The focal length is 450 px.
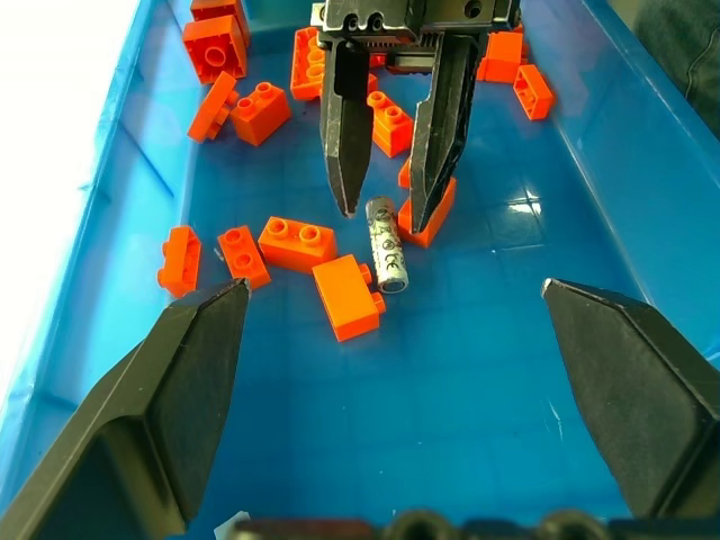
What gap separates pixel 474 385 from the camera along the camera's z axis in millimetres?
177

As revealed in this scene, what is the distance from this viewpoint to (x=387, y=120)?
0.764 ft

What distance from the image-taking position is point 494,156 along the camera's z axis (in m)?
0.24

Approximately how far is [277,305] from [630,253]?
6.32 inches

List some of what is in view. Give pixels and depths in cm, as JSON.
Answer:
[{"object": "blue bin", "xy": [484, 371], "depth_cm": 18.0}, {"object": "battery", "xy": [388, 242], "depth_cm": 19.7}]

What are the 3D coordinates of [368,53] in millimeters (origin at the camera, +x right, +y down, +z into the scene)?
(4, -92, 186)

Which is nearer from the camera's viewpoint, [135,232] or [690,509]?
[690,509]

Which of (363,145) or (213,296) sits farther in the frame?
(363,145)

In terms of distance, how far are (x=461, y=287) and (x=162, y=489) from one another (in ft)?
0.51

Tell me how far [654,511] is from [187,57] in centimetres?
31.0

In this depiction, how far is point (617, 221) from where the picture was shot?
0.20 meters

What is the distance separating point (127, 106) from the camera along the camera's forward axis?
7.78 inches

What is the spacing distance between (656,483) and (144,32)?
27.3 cm

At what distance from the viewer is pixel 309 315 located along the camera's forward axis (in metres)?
0.20

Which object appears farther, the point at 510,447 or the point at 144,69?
the point at 144,69

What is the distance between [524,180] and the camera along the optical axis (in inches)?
9.05

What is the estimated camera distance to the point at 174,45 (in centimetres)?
26.1

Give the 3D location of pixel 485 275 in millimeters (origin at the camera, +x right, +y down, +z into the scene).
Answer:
(58, 1, 203)
